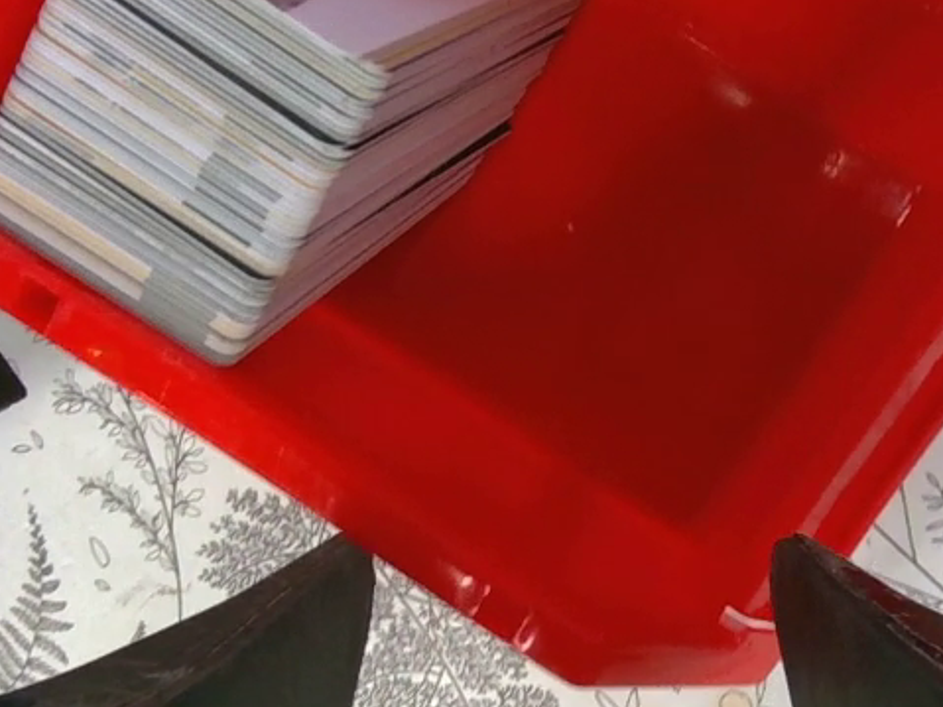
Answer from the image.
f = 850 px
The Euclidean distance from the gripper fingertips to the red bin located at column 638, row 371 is 6.6 centimeters.
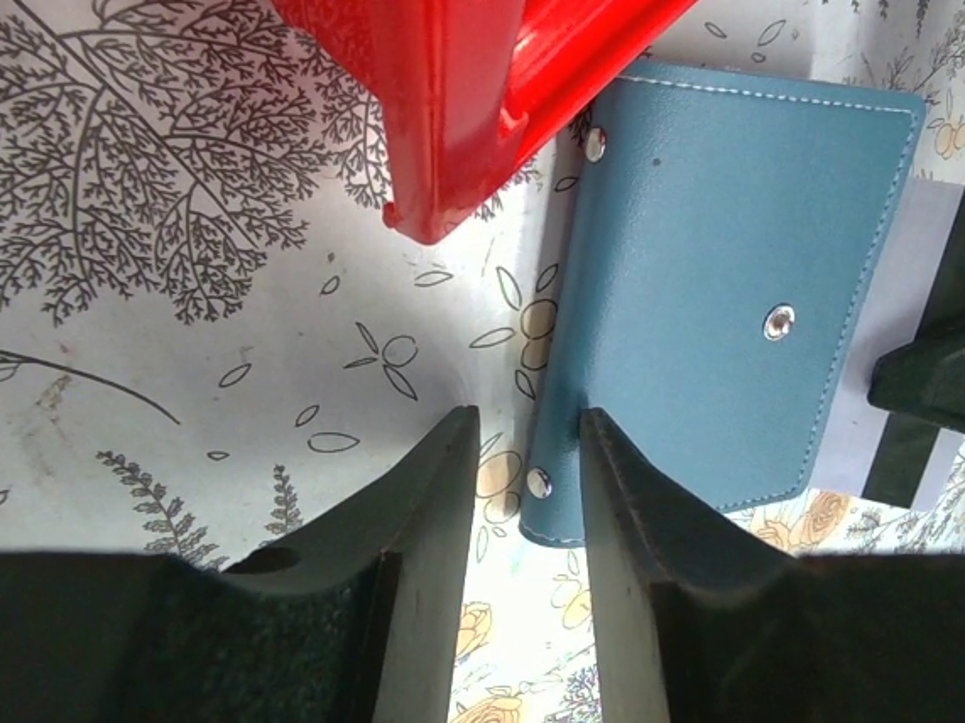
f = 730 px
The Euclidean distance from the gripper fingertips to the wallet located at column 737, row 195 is 6.1 centimeters.
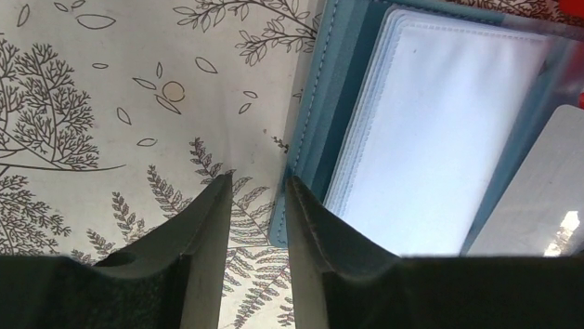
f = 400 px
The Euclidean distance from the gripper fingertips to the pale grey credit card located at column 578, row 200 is 11.1 centimeters.
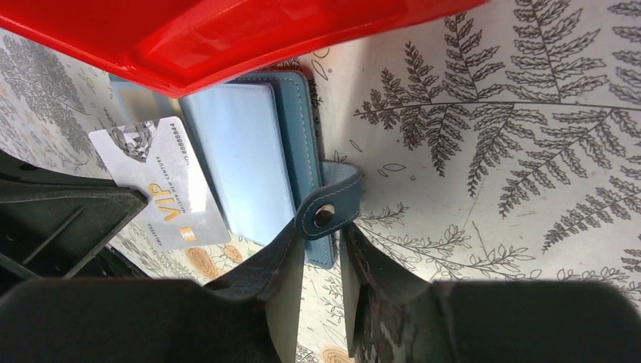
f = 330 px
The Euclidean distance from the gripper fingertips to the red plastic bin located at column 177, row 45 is 9.0 centimeters.
